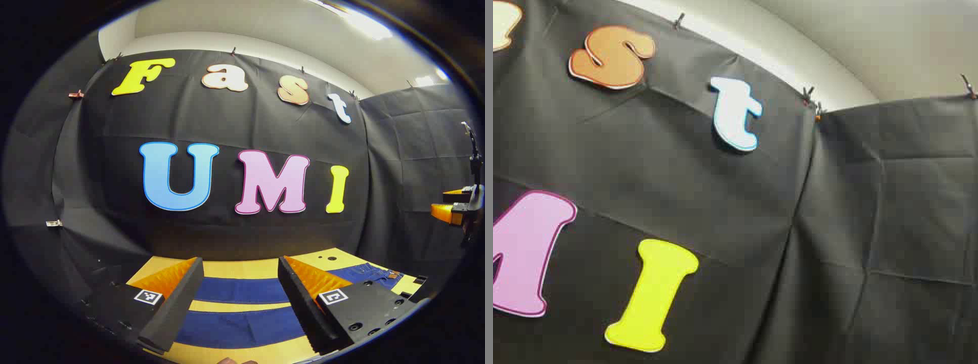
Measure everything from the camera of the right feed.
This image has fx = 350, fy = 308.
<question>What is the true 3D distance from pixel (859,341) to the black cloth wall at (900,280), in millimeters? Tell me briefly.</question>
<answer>Around 199mm.</answer>
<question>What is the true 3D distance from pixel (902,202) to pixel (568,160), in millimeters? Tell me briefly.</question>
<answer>Around 855mm.</answer>
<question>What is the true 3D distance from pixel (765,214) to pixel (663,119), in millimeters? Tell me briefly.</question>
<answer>Around 401mm.</answer>
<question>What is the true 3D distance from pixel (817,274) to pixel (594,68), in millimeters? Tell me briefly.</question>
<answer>Around 860mm.</answer>
